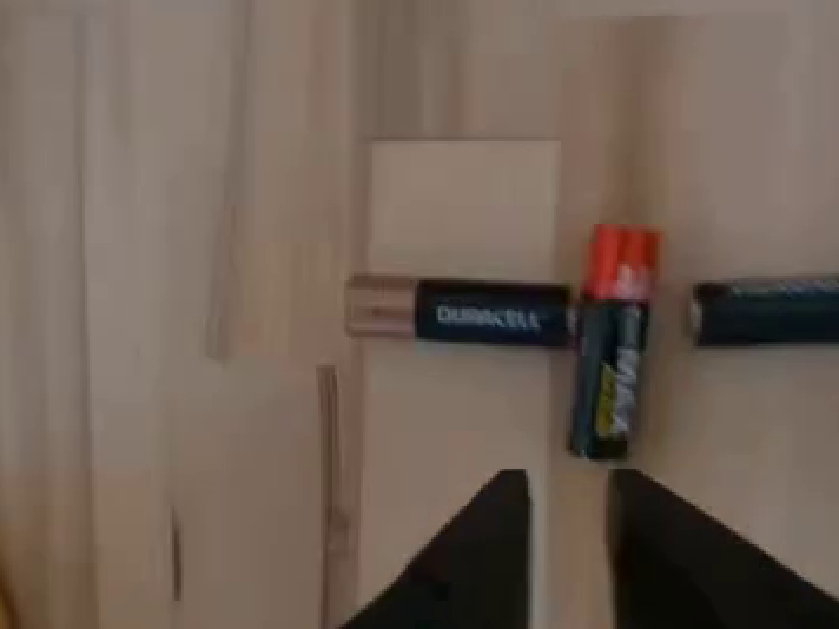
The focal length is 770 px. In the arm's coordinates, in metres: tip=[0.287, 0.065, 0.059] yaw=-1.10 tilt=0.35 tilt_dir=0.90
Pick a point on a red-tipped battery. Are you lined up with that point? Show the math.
Red-tipped battery: pixel (611, 378)
Where the gripper would land: (576, 455)
Offset right in the picture ≈ 0.007 m
Offset up in the picture ≈ 0.016 m
Picture right, in the arm's axes = (cos(yaw), sin(yaw)) = (cos(-1.10), sin(-1.10)) = (0.454, -0.891)
Picture up, in the arm's axes = (-sin(yaw), cos(yaw)) = (0.891, 0.454)
Move = offset right × picture right + offset up × picture up = 0.007 × (0.454, -0.891) + 0.016 × (0.891, 0.454) = (0.017, 0.001) m
Target = tip + move = (0.287, 0.065) + (0.017, 0.001) = (0.304, 0.066) m
Length of the move = √(0.017² + 0.001²) = 0.017 m
Lined up (within 0.02 m)? 0.017 < 0.02, so yes
